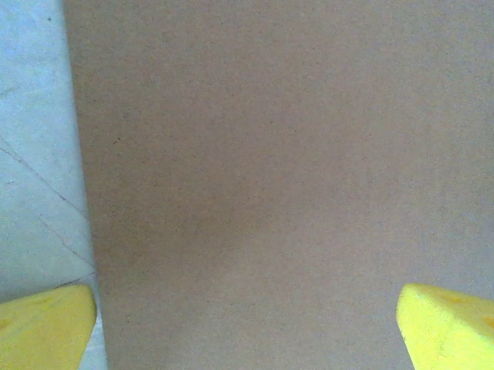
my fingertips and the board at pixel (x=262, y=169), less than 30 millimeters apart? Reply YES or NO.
NO

